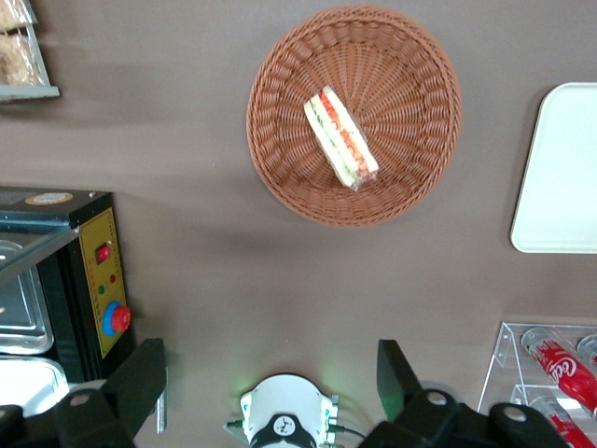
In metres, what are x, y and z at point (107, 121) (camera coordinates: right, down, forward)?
(-0.299, -0.165, 0.555)

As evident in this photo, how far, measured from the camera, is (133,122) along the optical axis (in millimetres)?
555

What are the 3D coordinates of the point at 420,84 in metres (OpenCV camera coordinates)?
(0.169, -0.205, 0.511)

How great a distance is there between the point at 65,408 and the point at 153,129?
527 mm

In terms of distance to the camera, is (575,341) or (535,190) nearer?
(535,190)

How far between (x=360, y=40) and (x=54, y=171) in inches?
20.39

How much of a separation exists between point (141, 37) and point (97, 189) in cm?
24.7

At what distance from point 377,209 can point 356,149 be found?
0.424ft

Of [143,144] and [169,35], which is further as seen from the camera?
[143,144]

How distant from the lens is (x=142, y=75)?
20.85 inches

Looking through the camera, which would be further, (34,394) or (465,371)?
(465,371)

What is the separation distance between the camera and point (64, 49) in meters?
0.520

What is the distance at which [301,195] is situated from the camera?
0.554 meters

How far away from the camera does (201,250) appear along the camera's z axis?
632 millimetres

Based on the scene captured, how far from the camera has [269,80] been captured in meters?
0.485

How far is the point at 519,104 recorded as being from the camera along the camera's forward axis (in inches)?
20.90

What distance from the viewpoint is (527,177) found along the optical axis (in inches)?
22.36

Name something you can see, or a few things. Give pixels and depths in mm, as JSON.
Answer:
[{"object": "yellow panel", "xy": [99, 289], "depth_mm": 564}, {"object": "sandwich", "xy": [340, 137], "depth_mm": 467}]
